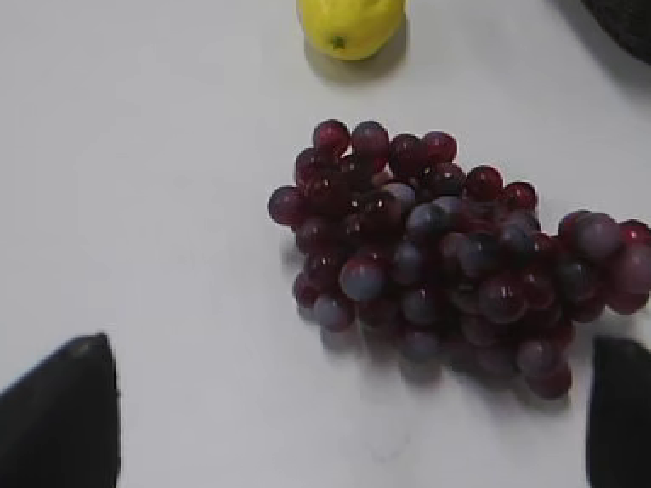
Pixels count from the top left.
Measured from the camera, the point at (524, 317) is 336 mm away.
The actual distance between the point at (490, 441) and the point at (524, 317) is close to 55 mm.
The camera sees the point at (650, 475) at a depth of 100 mm.
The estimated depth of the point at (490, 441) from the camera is 352 mm.
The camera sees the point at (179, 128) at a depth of 463 mm.
